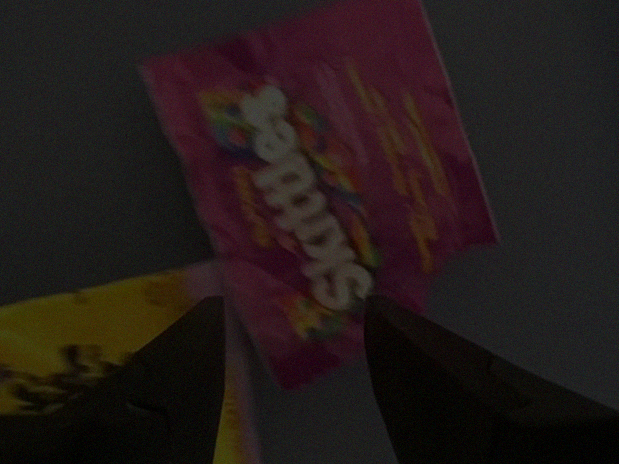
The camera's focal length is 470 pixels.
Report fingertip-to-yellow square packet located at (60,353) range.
6 centimeters
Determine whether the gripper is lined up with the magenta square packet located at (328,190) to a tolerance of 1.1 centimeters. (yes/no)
No
